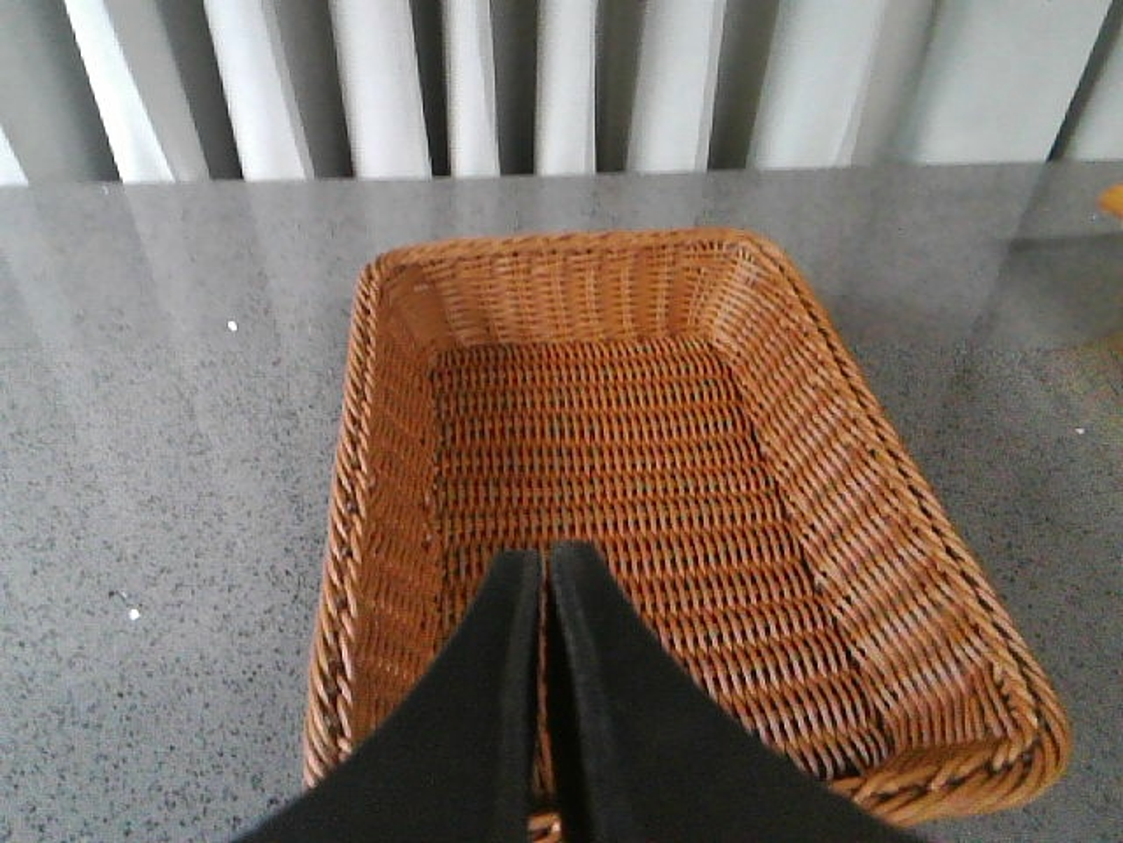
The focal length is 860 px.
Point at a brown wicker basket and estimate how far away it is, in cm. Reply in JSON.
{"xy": [650, 394], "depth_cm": 47.4}
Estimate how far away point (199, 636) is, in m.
0.368
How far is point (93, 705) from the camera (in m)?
0.344
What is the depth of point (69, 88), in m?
0.653
